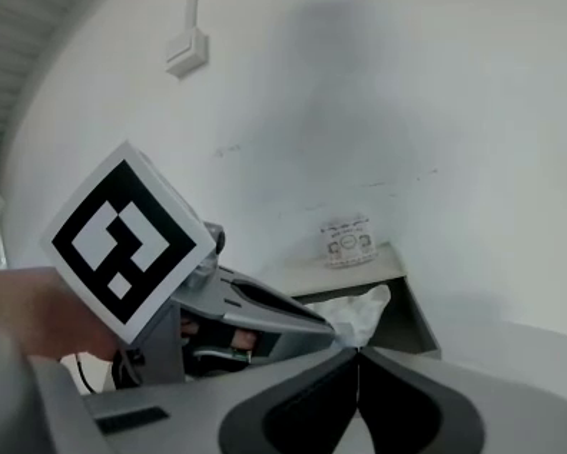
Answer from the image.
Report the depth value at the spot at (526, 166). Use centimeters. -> approximately 23 cm
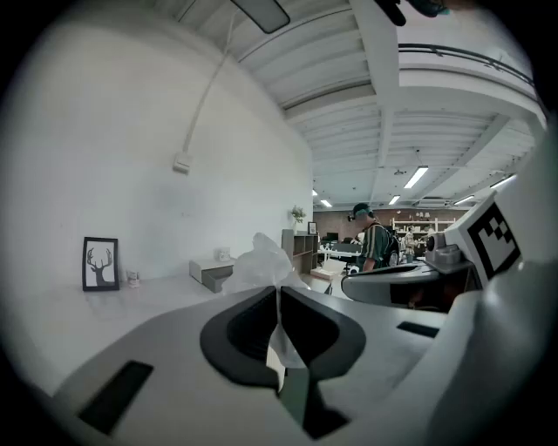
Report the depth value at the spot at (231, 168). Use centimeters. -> approximately 82 cm
